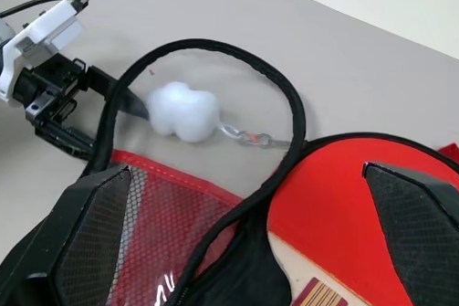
the white plush charm real-world length (inches):
3
